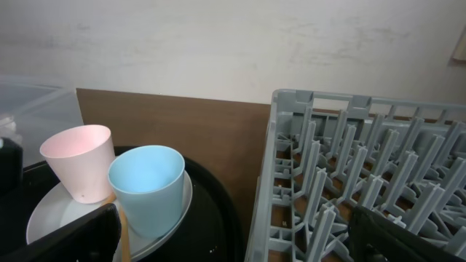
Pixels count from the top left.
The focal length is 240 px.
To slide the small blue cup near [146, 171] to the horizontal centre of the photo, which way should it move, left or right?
right
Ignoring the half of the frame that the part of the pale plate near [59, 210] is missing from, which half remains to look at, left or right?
left
